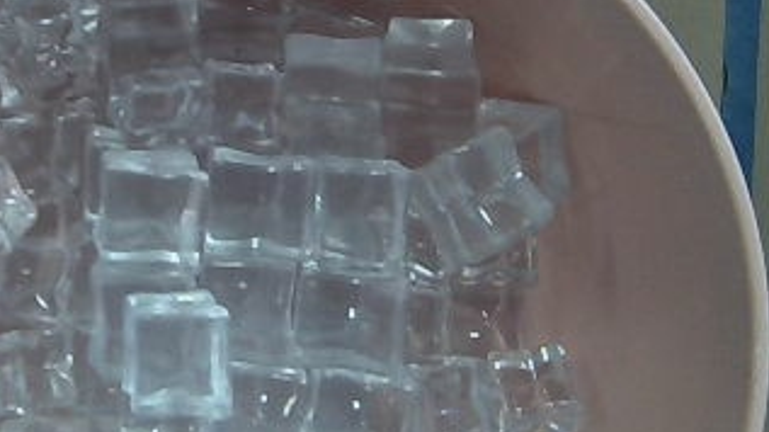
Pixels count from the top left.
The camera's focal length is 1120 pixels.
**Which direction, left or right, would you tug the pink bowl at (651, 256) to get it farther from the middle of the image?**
Right.

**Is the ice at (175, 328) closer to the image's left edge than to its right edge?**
Yes.

